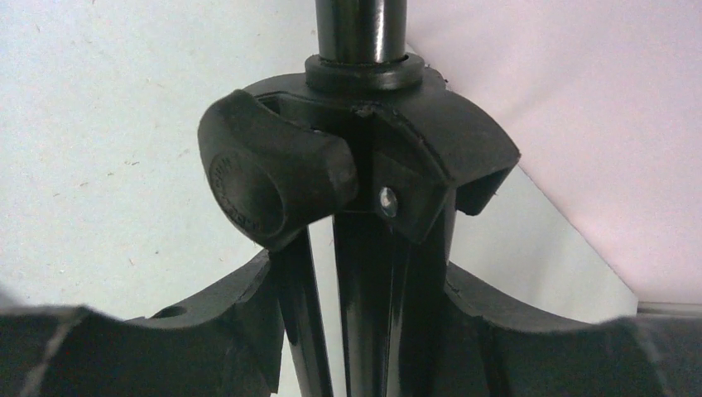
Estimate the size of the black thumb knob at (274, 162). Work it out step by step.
Actual size ~ 3.1 cm
Endpoints: (230, 94), (313, 221)
Size in the image = sqrt((313 - 230)**2 + (221 - 94)**2) = 152 px
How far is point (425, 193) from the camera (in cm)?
6.6
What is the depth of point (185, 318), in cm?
6.5
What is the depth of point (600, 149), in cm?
38.2
